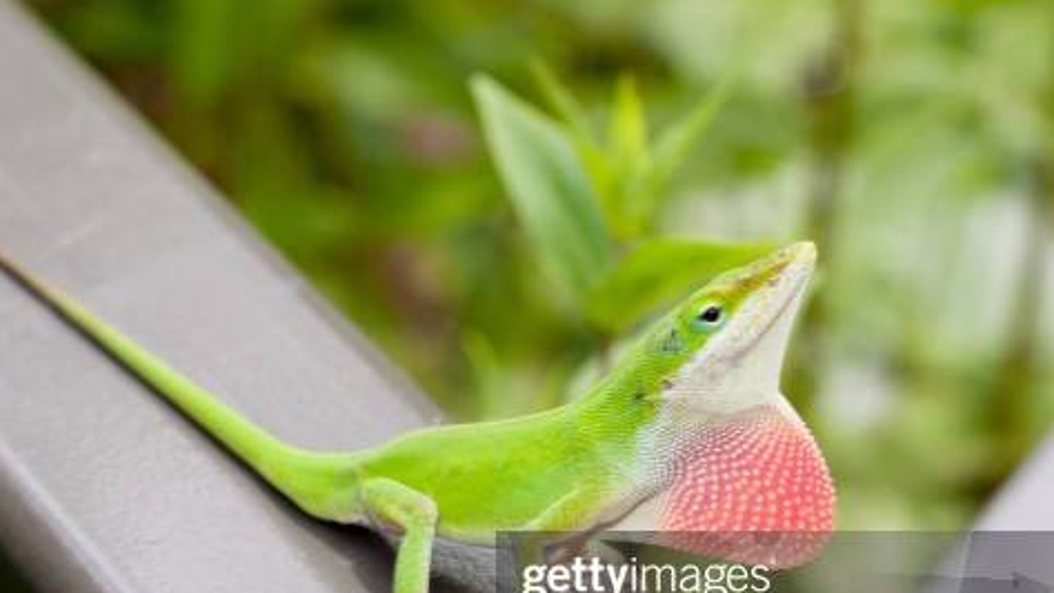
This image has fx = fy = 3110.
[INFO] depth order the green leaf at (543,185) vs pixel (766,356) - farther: green leaf at (543,185)
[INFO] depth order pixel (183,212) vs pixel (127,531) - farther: pixel (183,212)
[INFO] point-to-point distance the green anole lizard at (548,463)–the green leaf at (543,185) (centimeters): 4.2
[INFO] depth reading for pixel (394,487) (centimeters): 37.2
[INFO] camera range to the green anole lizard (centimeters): 37.9
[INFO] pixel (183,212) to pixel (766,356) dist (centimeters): 8.3
